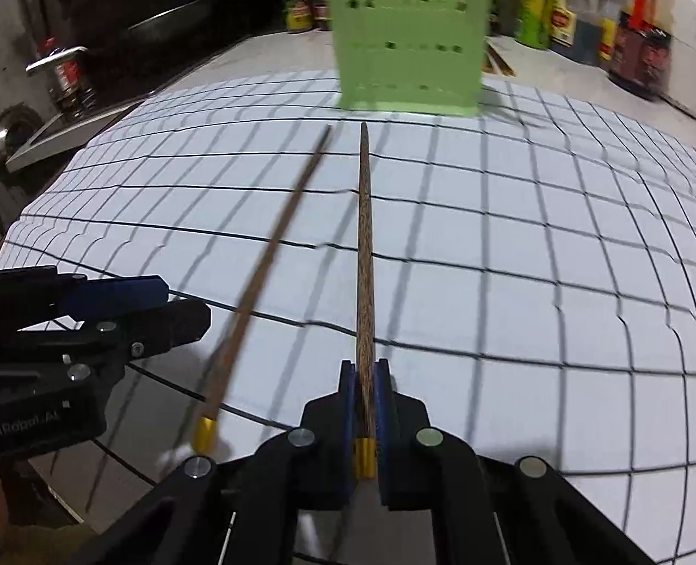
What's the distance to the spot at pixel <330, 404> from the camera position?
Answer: 0.093 meters.
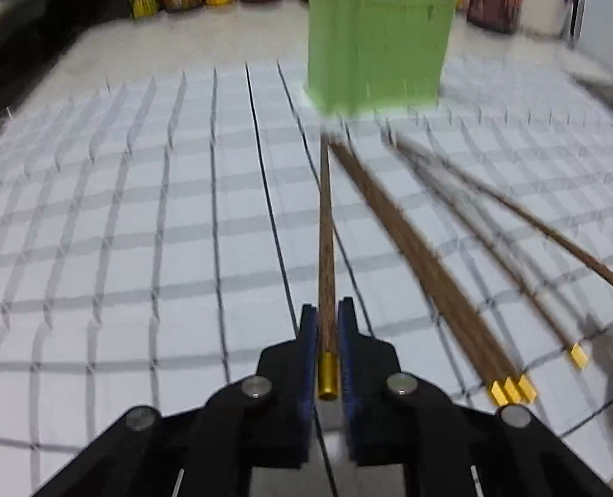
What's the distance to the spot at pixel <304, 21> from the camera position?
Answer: 0.568 meters.
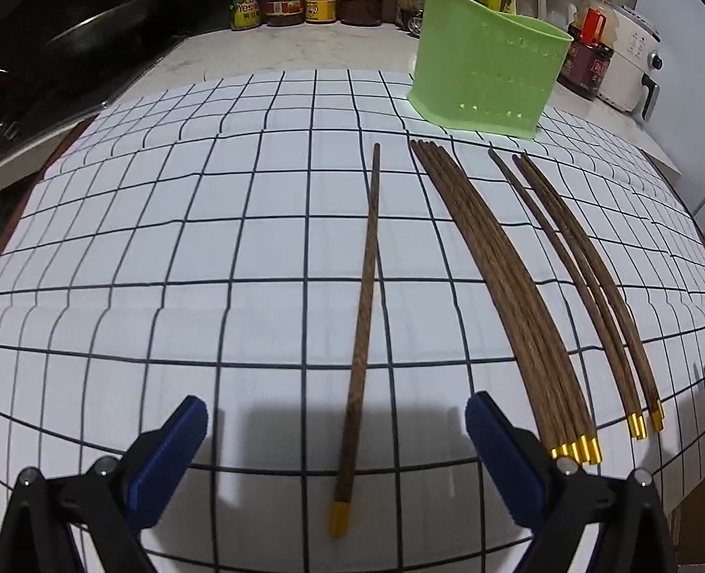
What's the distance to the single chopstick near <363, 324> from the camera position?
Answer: 0.153 meters.
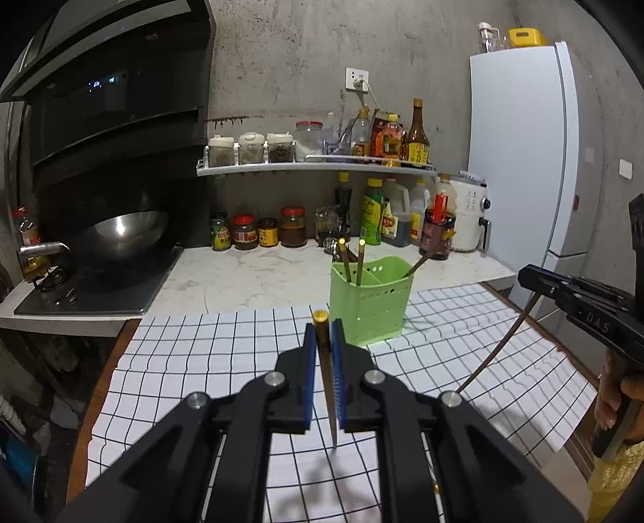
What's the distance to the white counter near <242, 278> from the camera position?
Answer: 0.647 meters.
